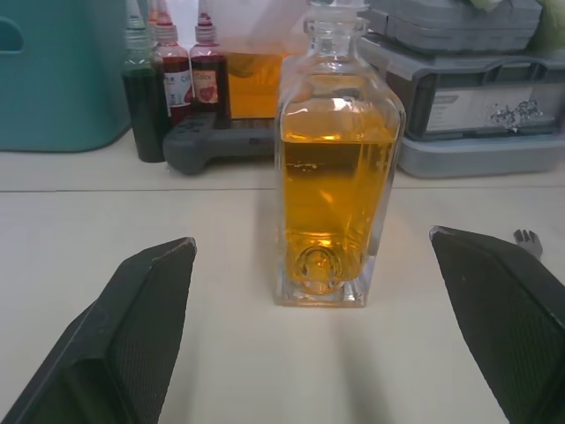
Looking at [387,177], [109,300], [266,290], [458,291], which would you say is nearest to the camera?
[109,300]

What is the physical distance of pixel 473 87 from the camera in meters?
0.29

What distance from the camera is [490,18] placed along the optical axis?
12.15 inches

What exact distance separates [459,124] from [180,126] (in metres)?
0.25

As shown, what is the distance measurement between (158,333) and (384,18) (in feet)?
1.24

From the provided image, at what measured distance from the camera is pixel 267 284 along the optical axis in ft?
0.66

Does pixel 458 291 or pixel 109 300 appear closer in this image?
pixel 109 300

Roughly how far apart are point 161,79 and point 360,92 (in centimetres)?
23.2

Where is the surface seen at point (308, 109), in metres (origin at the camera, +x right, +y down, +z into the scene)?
(0.011, -0.042, 0.144)

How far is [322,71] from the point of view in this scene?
15.7 cm

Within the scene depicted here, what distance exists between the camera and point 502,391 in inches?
2.77

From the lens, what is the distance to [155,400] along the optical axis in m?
0.07

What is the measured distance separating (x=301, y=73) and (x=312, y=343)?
12.7 cm

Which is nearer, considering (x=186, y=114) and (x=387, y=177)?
(x=387, y=177)

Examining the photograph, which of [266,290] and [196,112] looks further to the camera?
[196,112]

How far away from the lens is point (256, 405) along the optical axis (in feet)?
0.47

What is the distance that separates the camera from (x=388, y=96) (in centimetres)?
14.7

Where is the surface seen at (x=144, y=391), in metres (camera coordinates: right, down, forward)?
(-0.026, 0.034, 0.066)

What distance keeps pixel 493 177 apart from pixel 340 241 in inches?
9.08

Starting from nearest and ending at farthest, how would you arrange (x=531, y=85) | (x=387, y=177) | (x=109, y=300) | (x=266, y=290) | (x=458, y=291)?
(x=109, y=300)
(x=458, y=291)
(x=387, y=177)
(x=266, y=290)
(x=531, y=85)

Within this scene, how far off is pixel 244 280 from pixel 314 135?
0.324 ft

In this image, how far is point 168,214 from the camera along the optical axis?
26.1 cm

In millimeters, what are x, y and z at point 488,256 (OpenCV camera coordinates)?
(45, 10, 75)
